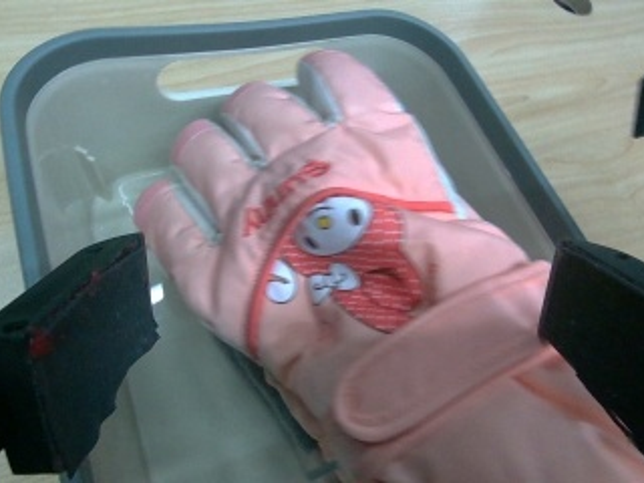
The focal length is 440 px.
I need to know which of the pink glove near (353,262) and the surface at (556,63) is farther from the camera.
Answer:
surface at (556,63)
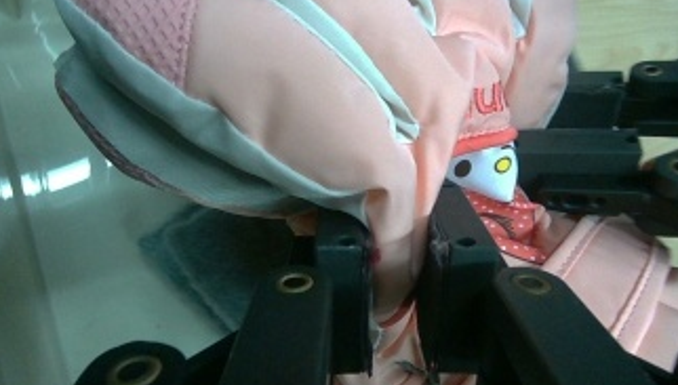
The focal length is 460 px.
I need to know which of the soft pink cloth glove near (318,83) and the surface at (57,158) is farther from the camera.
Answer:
surface at (57,158)
